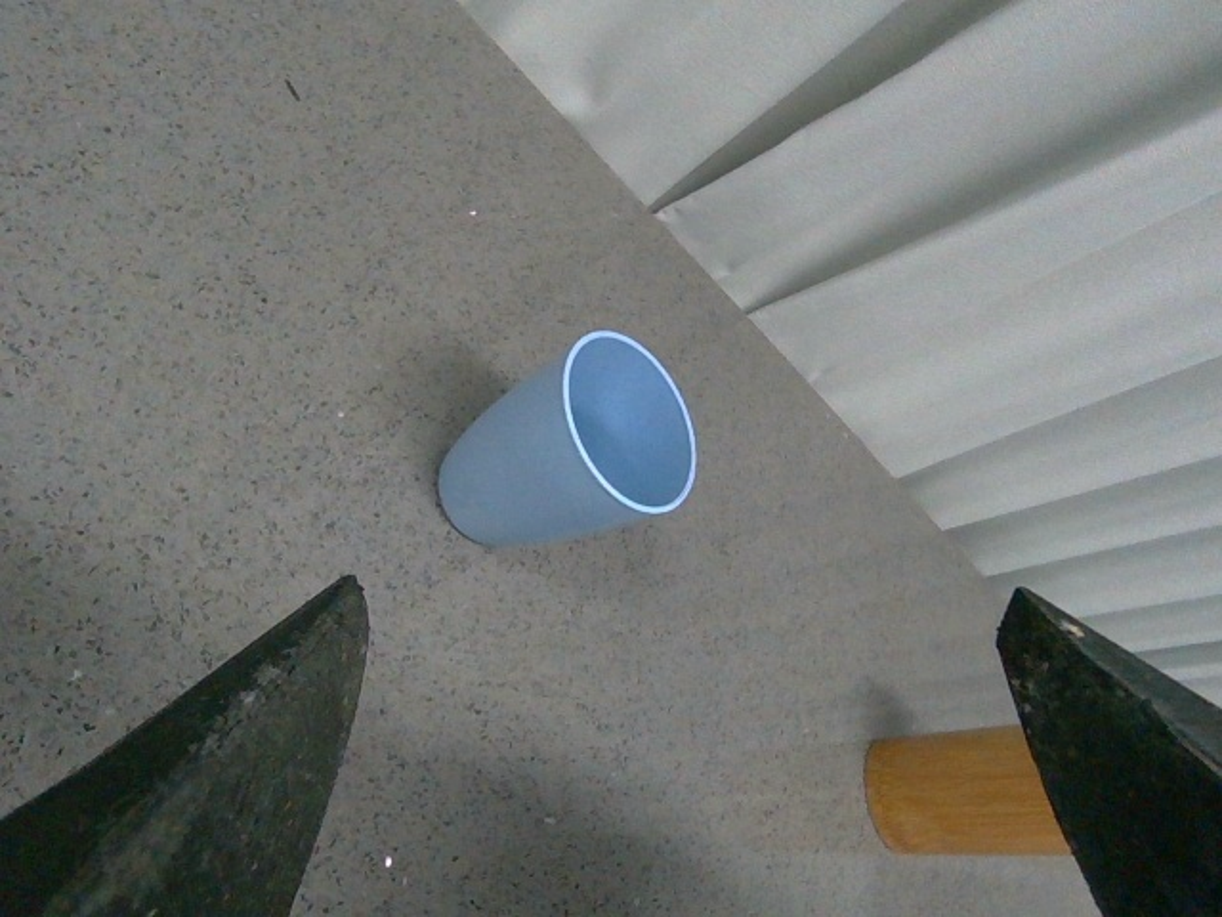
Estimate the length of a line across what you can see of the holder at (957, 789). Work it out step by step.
Physical size ~ 7.9 cm
Edges: (966, 730), (966, 854)
Size in the image = 854 - 730 = 124 px
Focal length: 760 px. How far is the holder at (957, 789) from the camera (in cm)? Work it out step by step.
Distance from the camera = focal length * physical size / size in the image = 760 * 7.9 / 124 = 48.4 cm
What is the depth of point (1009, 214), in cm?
53.6
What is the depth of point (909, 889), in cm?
55.4
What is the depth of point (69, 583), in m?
0.243
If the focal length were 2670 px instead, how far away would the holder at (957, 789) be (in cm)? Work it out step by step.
Distance from the camera = focal length * physical size / size in the image = 2670 * 7.9 / 124 = 170.1 cm
